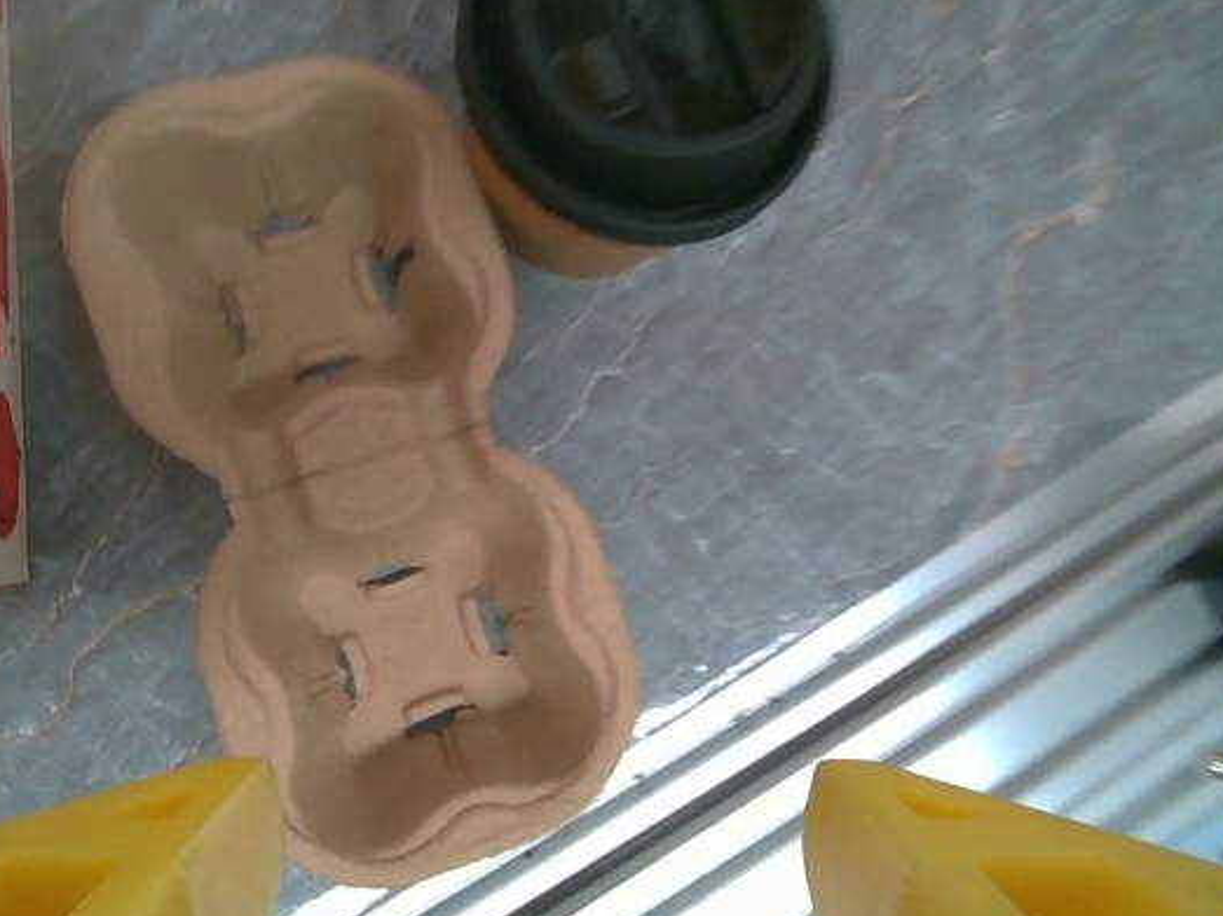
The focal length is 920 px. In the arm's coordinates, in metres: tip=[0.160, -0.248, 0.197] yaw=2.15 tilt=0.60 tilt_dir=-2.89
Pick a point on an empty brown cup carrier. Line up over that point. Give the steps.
Empty brown cup carrier: at (357, 436)
Going straight down, the gripper lands at: (413, 648)
Error right in the image: about -0.018 m
Error up in the image: about 0.058 m
Image right, in the arm's axes = (cos(yaw), sin(yaw)) = (cos(2.15), sin(2.15)) = (-0.547, 0.837)
Image up, in the arm's axes = (-sin(yaw), cos(yaw)) = (-0.837, -0.547)
Move = error right * image right + error up * image up = -0.018 * (-0.547, 0.837) + 0.058 * (-0.837, -0.547) = (-0.039, -0.047) m
Goal = tip + move = (0.160, -0.248) + (-0.039, -0.047) = (0.121, -0.295) m
Length of the move = sqrt((-0.039)^2 + (-0.047)^2) = 0.061 m
Already lined up (within 0.02 m)? 0.061 >= 0.02, so no
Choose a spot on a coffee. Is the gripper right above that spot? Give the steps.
Coffee: at (640, 73)
Going straight down, the gripper lands at: (413, 648)
Error right in the image: about 0.040 m
Error up in the image: about 0.128 m
Image right, in the arm's axes = (cos(yaw), sin(yaw)) = (cos(2.15), sin(2.15)) = (-0.547, 0.837)
Image up, in the arm's axes = (-sin(yaw), cos(yaw)) = (-0.837, -0.547)
Move = error right * image right + error up * image up = 0.040 * (-0.547, 0.837) + 0.128 * (-0.837, -0.547) = (-0.129, -0.037) m
Goal = tip + move = (0.160, -0.248) + (-0.129, -0.037) = (0.031, -0.285) m
Length of the move = sqrt((-0.129)^2 + (-0.037)^2) = 0.134 m
Lined up (within 0.02 m)? 0.134 >= 0.02, so no
